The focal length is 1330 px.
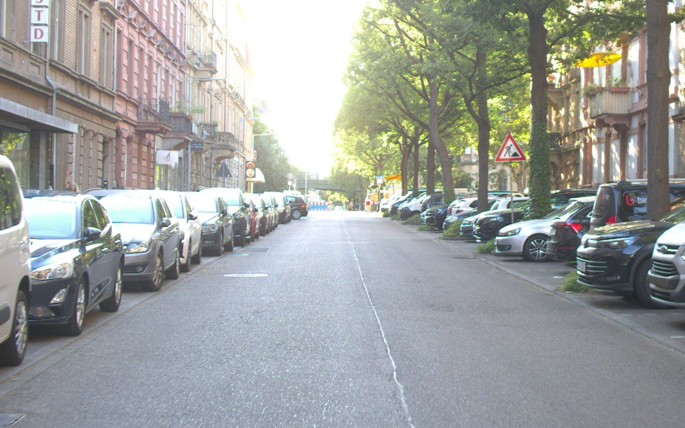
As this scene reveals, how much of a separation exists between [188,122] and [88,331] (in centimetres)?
4810

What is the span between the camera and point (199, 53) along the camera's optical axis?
7018cm

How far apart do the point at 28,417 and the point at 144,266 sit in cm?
1036

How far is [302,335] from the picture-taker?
13.8 metres

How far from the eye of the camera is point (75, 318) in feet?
43.5

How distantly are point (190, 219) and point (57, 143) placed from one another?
12866mm

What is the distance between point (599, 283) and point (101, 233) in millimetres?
7264

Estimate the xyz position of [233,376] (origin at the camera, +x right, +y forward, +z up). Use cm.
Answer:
(-88, 1073, -131)

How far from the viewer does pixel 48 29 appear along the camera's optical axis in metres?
33.6

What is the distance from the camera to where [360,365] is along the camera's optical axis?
1152cm

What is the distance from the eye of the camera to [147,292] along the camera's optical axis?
19.1 metres

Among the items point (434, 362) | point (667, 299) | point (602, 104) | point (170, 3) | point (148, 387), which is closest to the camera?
point (148, 387)

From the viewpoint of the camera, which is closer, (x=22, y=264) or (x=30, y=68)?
(x=22, y=264)

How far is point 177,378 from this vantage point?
1071 centimetres

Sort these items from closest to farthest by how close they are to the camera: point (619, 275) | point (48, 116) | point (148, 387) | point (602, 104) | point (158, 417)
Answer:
point (158, 417), point (148, 387), point (619, 275), point (48, 116), point (602, 104)

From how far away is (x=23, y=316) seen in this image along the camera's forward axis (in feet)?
36.1

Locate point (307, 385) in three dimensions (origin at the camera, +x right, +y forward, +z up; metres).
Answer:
(-0.27, 10.31, -1.32)

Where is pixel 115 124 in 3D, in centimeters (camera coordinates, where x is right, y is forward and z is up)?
(-766, 4484, 299)

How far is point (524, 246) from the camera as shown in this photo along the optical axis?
1168 inches

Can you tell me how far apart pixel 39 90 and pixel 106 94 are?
990 centimetres

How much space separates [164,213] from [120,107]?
26047mm

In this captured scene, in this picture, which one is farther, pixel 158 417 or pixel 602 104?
pixel 602 104

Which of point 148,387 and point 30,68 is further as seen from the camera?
point 30,68
